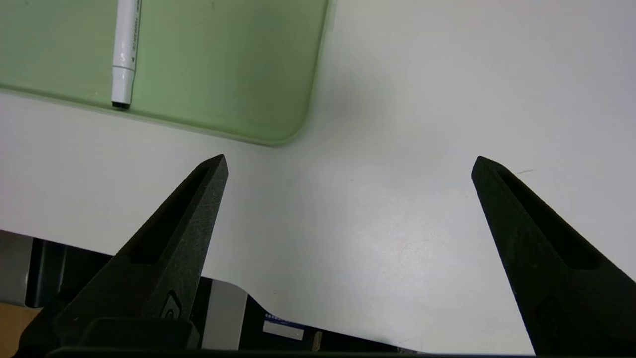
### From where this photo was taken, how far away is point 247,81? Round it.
~30 cm

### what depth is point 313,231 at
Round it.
~31 cm

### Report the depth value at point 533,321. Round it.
~8 cm

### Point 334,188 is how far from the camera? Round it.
~30 cm

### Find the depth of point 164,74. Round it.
~30 cm

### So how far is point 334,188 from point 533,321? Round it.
~23 cm

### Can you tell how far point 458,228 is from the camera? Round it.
~30 cm

